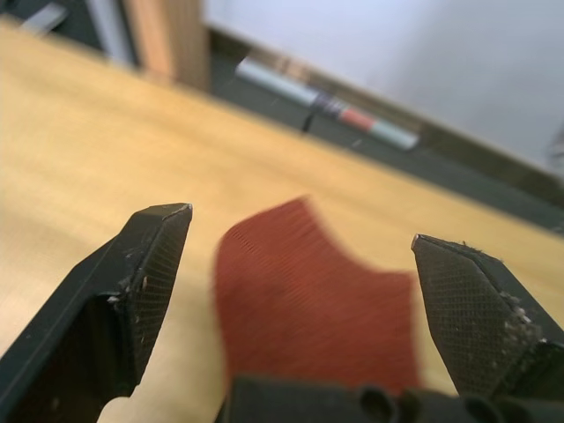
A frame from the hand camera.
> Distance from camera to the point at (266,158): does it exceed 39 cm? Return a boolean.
False
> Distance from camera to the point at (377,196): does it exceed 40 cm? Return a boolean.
False
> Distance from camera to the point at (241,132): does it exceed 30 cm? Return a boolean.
False
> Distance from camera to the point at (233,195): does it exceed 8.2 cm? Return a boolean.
True
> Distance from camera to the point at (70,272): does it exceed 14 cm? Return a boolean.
False
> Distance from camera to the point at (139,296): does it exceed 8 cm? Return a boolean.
False
